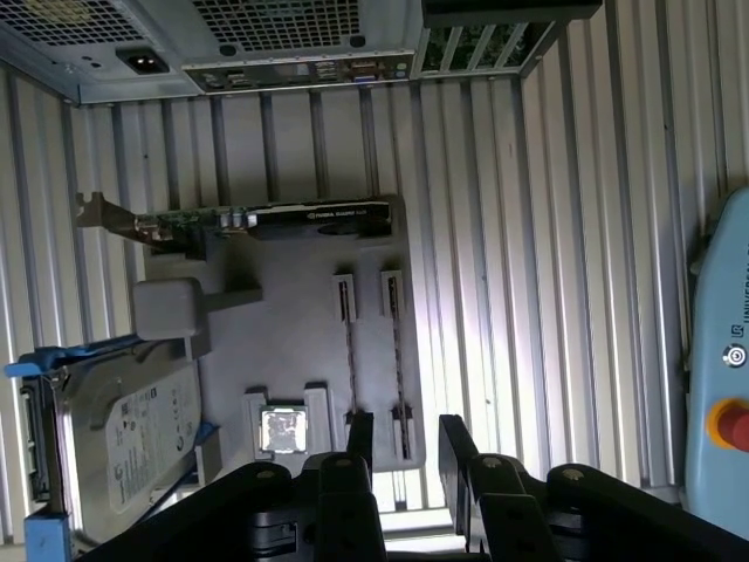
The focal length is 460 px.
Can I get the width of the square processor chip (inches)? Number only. 1.4
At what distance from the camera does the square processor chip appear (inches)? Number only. 13.8
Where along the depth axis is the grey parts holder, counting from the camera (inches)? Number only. 14.1
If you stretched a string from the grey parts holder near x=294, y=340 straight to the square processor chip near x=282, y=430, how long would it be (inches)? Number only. 2.7
